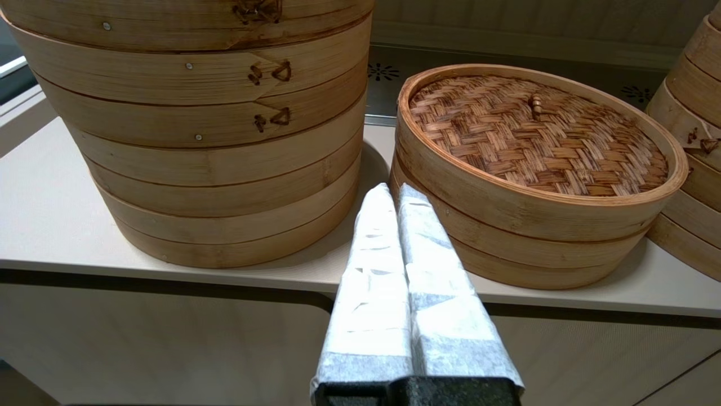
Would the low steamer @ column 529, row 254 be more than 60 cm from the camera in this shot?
no
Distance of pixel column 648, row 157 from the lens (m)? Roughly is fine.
0.33 m
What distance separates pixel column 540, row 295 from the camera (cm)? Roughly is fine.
32 cm
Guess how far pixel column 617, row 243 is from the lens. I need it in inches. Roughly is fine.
11 in
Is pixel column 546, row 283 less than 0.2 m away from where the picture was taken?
no
